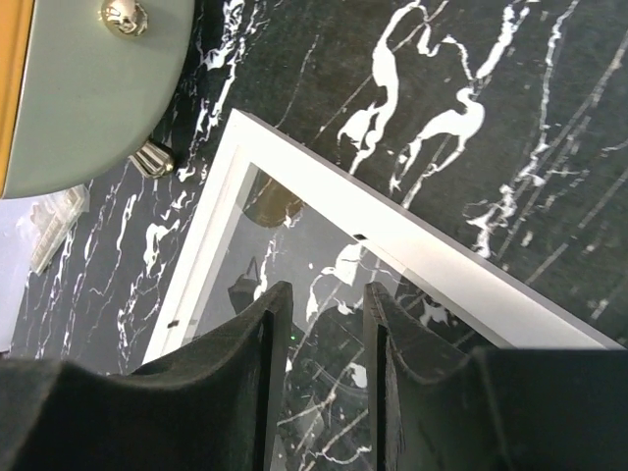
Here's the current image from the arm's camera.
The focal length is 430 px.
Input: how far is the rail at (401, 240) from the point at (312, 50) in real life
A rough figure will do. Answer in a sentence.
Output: The segment joining the point at (312, 50) and the rail at (401, 240) has a length of 12 cm.
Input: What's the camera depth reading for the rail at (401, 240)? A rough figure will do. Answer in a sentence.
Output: Relative to the camera, the rail at (401, 240) sits at a depth of 15 cm.
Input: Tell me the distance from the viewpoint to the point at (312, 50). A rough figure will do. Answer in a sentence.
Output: From the look of it, the point at (312, 50) is 22 cm from the camera.
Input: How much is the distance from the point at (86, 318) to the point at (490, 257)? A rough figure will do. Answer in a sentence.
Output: The real-world distance between the point at (86, 318) and the point at (490, 257) is approximately 38 cm.
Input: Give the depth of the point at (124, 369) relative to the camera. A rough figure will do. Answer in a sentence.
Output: The distance from the camera to the point at (124, 369) is 34 cm.
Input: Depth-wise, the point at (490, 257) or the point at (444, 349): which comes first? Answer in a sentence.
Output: Between the point at (490, 257) and the point at (444, 349), the one closer to the camera is the point at (444, 349).
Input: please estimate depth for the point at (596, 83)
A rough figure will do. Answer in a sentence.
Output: The point at (596, 83) sits 12 cm from the camera.
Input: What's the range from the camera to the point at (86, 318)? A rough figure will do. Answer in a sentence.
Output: The camera sees the point at (86, 318) at a depth of 40 cm.
